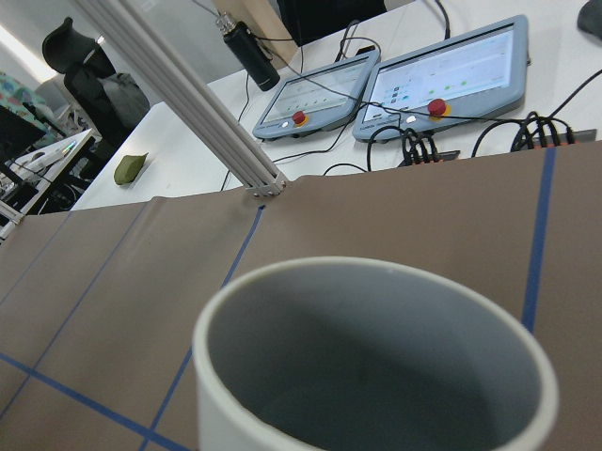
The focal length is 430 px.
Q1. Need the closer of the cup at (376, 375) and the surface at (422, 23) to the camera.
A1. cup at (376, 375)

Q2. what depth is the surface at (102, 381) at
Report lengths in m. Round it. Leave out the unit.
A2. 0.65

Q3. depth of the metal post at (264, 182)
Report lengths in m. Round it. Leave out the unit.
A3. 0.68

Q4. What's the depth of the surface at (38, 429) in this frame, in m? Round it. Leave out the unit.
A4. 0.66

Q5. What distance is there between the metal post at (264, 182) and the cup at (376, 375), in m? Round it. Leave out the unit.
A5. 0.55

Q6. In terms of depth, which comes first from the camera: the surface at (576, 333) or the surface at (546, 40)?
A6. surface at (576, 333)

